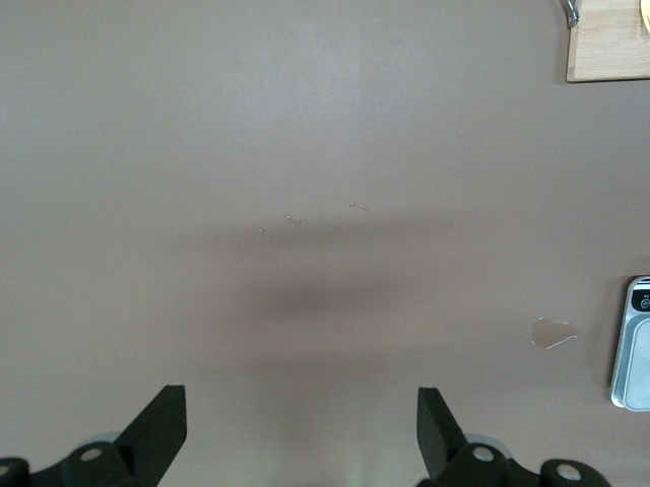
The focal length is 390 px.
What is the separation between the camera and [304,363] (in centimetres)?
57.3

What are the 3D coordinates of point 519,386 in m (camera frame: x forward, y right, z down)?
(0.588, 0.288, 0.208)

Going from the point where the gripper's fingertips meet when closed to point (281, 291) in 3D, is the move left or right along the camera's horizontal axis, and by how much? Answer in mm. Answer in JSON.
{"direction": "left", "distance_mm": 54}

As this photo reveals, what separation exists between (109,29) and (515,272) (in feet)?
1.958

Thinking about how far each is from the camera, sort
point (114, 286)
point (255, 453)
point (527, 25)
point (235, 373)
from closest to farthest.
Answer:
point (527, 25) → point (114, 286) → point (235, 373) → point (255, 453)

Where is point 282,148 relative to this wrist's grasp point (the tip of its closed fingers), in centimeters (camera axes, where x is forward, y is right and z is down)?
(33.0, -4.7, -18.7)

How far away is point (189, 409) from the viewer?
1.933 feet

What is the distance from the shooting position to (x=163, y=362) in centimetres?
56.9

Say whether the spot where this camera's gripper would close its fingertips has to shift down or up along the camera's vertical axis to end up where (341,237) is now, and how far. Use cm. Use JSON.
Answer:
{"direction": "up", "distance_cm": 7.6}

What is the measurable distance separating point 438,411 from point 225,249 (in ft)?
1.433

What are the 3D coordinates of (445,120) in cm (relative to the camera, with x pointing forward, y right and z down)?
(48.8, 14.6, -15.9)

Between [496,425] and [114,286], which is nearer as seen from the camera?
[114,286]

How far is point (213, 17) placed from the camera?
1.492 feet

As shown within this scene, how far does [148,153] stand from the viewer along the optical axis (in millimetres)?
493

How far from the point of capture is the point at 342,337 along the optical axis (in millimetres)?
562

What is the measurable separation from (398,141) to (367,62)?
0.101 meters

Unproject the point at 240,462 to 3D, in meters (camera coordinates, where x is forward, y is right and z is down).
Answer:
(0.616, -0.139, 0.338)

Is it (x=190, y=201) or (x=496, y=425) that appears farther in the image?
(x=496, y=425)

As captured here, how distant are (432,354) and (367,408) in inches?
5.08

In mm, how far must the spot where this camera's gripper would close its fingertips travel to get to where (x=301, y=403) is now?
460

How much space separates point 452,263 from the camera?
21.13 inches

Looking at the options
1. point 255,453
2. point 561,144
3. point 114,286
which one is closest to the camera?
point 561,144

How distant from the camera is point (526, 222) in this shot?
0.523 metres

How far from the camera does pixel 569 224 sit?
52.5cm

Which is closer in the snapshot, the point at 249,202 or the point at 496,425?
the point at 249,202

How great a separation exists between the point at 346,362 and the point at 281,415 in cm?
13.2

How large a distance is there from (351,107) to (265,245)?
20.8 centimetres
